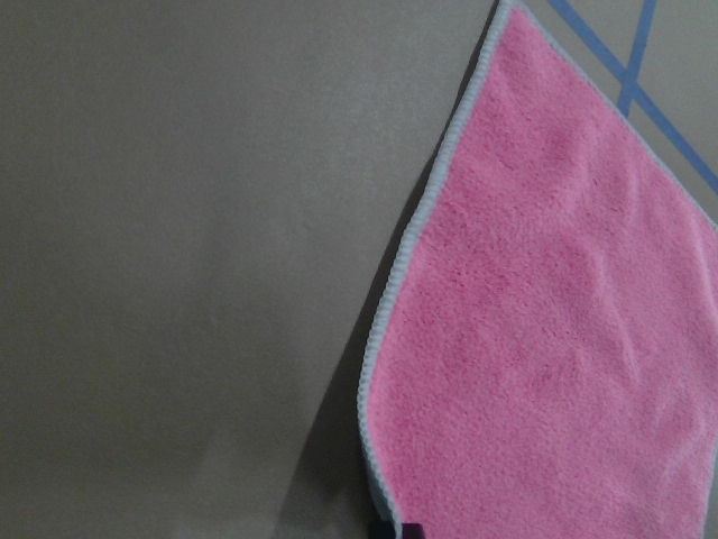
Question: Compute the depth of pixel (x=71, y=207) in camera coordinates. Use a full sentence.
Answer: The distance between the lens and pixel (x=71, y=207) is 5.5 in.

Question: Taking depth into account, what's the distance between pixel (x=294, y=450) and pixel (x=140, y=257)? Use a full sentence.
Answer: The distance of pixel (x=294, y=450) from pixel (x=140, y=257) is about 3.0 in.

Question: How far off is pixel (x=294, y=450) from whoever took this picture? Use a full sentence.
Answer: The camera depth at pixel (x=294, y=450) is 6.6 in.

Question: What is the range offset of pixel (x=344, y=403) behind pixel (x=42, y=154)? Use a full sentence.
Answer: The depth gap between pixel (x=42, y=154) and the farther pixel (x=344, y=403) is 1.6 in.

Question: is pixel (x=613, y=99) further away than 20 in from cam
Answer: no

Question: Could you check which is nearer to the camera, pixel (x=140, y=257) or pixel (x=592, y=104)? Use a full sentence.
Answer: Between pixel (x=140, y=257) and pixel (x=592, y=104), the lens is nearest to pixel (x=140, y=257).

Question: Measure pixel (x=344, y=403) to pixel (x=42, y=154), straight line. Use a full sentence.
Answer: The direct distance between pixel (x=344, y=403) and pixel (x=42, y=154) works out to 4.6 in.

